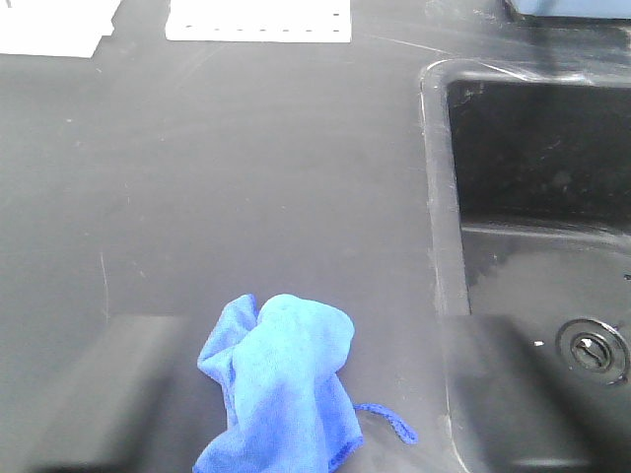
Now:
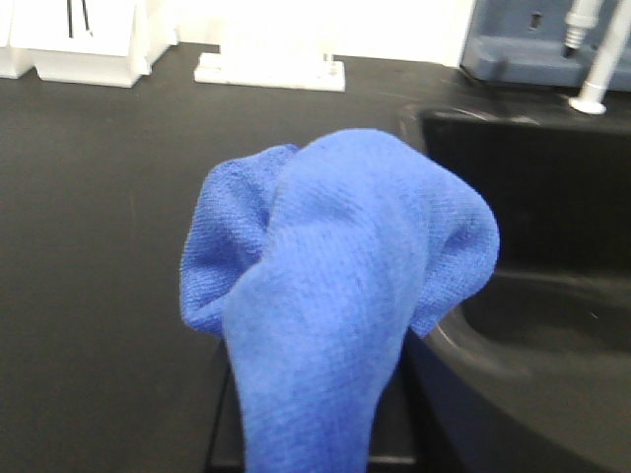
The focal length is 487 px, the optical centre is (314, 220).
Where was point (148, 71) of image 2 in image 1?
[110, 31]
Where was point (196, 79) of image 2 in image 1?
[168, 37]
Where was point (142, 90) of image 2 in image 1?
[104, 60]
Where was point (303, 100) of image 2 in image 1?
[300, 62]
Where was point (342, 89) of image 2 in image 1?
[348, 39]
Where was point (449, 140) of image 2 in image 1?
[478, 104]
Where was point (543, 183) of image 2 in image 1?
[589, 146]
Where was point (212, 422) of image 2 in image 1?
on the gripper
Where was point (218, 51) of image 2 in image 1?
out of view
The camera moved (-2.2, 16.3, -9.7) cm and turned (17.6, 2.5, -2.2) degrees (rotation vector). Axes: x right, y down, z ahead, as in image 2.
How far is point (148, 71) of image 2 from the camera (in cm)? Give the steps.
In image 1: (110, 31)
Lens distortion: small
With the camera's turn undone = (110, 31) rotated by (-17.6, -2.5, 2.2) degrees = (104, 180)
Shift in y = 180 - 71 = 109 px
Pixels from centre = 180 - 220 = -40 px
Depth = (focal length * move down - pixels from centre * move ahead) / shift = (487 * 16.3 - (-40) * (-9.7)) / 109 = (7938.1 - 388) / 109 = 7550.1 / 109 = 69.3 cm
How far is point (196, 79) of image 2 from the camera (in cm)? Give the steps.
In image 1: (168, 37)
Lens distortion: small
With the camera's turn undone = (168, 37) rotated by (-17.6, -2.5, 2.2) degrees = (159, 188)
Shift in y = 188 - 79 = 109 px
Pixels from centre = 188 - 220 = -32 px
Depth = (focal length * move down - pixels from centre * move ahead) / shift = (487 * 16.3 - (-32) * (-9.7)) / 109 = (7938.1 - 310.4) / 109 = 7627.7 / 109 = 70.0 cm
